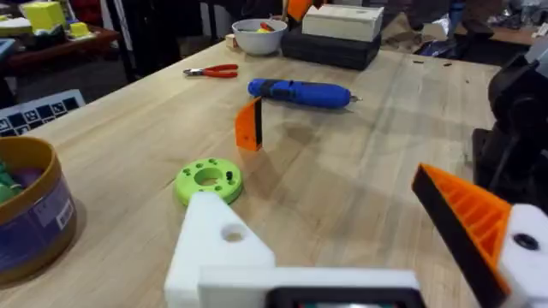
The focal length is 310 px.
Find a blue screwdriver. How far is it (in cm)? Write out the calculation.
Pixel: (324, 95)
Endpoints: (247, 87), (358, 99)
Size in the image = sqrt((358 - 247)**2 + (99 - 87)**2) = 112 px
Physical size ~ 22.8 cm
Distance from the camera = focal length * physical size / size in the image = 310 * 22.8 / 112 = 63.1 cm
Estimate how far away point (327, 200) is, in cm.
40.8
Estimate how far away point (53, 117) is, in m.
1.38
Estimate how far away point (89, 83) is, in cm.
301.2
